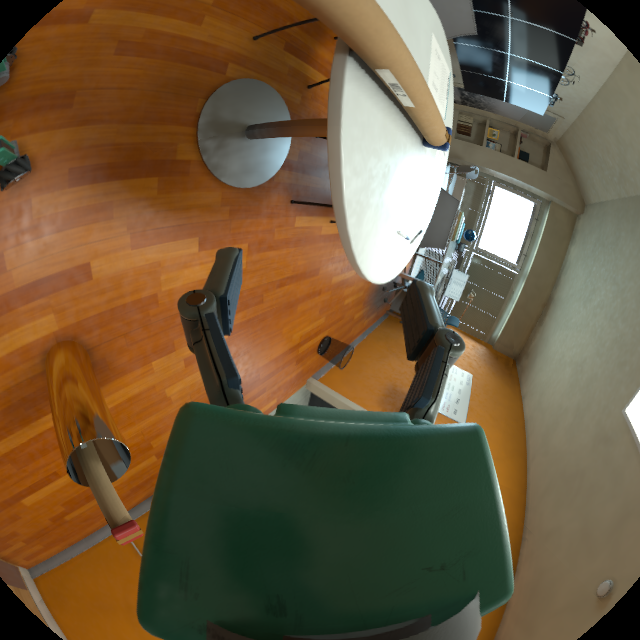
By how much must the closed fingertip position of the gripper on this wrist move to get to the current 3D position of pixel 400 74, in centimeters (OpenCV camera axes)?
(10.5, -31.4, 7.6)

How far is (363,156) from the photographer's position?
0.32 meters

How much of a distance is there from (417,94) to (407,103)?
0.03 meters

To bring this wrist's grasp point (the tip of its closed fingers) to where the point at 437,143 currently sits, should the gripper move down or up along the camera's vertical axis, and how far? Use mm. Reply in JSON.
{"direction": "up", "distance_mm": 417}

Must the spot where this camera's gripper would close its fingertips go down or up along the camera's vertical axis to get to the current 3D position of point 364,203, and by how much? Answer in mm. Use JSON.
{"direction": "up", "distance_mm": 182}

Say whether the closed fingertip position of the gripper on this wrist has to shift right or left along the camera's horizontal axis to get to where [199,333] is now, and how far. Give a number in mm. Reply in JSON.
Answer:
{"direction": "left", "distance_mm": 46}

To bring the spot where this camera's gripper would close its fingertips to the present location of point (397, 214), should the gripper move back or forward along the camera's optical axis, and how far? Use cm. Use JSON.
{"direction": "forward", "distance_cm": 42.0}

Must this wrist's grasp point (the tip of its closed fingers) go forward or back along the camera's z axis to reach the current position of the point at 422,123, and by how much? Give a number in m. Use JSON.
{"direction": "forward", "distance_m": 0.229}

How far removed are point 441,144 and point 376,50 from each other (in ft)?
1.34

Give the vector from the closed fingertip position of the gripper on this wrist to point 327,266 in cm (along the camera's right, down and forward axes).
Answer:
(5.5, -39.9, 176.9)

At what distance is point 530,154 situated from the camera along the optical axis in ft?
7.83

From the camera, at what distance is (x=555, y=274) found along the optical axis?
2829 millimetres

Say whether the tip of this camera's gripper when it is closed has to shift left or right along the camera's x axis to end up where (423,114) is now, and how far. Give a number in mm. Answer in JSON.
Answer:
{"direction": "right", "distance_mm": 186}

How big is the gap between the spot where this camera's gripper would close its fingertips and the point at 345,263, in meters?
2.08

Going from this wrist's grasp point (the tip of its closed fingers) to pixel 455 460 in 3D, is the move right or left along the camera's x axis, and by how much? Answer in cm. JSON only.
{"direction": "right", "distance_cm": 2.5}

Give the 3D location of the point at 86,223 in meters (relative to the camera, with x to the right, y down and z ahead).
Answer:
(-0.735, -0.304, 0.487)

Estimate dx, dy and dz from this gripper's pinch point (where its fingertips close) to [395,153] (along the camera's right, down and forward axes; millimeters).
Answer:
(147, -315, 274)

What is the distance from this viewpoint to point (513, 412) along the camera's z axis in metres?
2.47

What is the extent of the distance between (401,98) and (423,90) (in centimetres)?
4.1

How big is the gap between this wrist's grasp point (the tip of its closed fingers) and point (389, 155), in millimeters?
411
